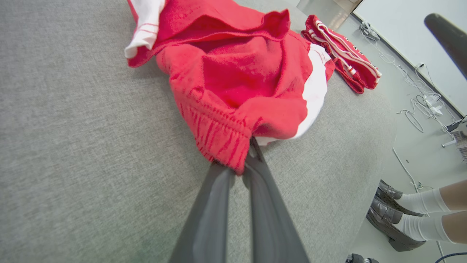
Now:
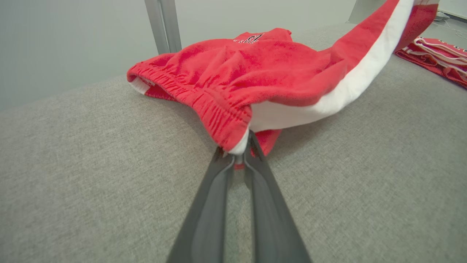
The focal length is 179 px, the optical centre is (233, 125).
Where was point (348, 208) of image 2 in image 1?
[159, 134]
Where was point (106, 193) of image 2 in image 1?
out of view
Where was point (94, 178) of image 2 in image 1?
out of view
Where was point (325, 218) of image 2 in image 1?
[128, 136]
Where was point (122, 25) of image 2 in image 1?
out of view
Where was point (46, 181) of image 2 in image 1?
out of view
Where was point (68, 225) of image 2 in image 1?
out of view
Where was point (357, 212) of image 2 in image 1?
[167, 139]
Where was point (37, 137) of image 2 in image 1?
out of view
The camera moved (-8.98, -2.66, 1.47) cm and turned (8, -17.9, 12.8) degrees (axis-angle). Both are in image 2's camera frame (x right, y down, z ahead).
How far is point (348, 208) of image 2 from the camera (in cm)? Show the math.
Same point in image 1: (159, 134)
Lens distortion: small
Corrected for the turn = (159, 134) rotated by (-8, 17.9, -12.8) degrees = (224, 167)
Disparity in x = 224 − 348 = -124 px
Pixels from centre = 224 − 233 = -9 px
Depth = (focal length × move right − pixels from centre × move ahead) ÷ disparity = (179 × (-8.98) − (-9) × 1.47) ÷ (-124) = (-1607.42 − (-13.23)) ÷ (-124) = -1594.19 ÷ (-124) = 12.9 cm
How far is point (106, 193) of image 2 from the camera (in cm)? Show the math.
Same point in image 1: out of view, so can't triangulate
Depth ≈ 12.4 cm
